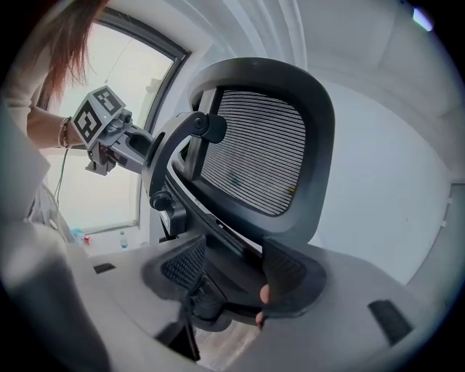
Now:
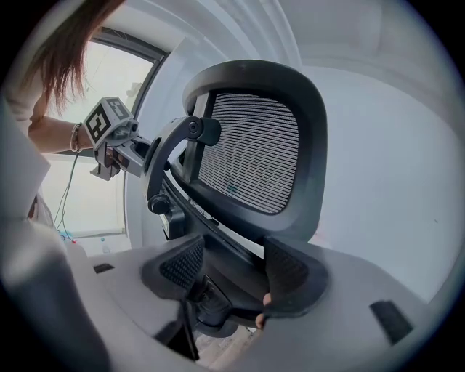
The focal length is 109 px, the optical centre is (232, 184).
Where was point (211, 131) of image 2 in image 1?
moved
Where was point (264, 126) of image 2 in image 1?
moved
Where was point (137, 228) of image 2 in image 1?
[158, 218]
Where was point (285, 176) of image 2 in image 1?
moved
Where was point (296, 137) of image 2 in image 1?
moved
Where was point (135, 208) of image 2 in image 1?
hidden
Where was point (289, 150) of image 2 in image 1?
moved
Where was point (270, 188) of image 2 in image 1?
moved
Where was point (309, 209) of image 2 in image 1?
moved
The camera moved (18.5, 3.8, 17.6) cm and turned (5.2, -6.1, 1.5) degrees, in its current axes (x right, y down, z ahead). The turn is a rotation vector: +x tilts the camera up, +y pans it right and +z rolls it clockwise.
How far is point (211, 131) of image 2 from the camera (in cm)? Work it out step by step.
Match in image 1: it moved, so can't triangulate
Depth by eye ≈ 11.1 cm
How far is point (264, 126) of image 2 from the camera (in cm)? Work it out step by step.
Match in image 1: it moved, so can't triangulate
Depth by eye ≈ 9.9 cm
